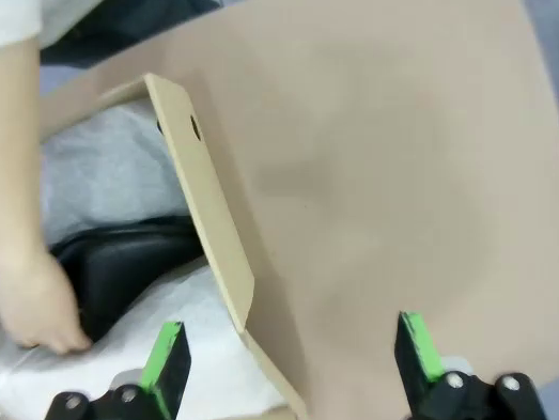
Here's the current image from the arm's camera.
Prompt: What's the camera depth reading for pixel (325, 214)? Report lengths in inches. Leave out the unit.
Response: 15.6

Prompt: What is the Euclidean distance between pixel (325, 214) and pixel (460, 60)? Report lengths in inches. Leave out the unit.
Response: 8.8

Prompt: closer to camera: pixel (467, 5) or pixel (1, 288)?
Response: pixel (1, 288)

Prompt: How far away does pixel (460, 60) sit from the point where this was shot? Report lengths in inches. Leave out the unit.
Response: 14.3

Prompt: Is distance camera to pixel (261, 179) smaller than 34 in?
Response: Yes

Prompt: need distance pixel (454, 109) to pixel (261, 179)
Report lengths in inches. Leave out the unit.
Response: 8.6

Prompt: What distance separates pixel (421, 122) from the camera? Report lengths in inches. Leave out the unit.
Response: 14.8

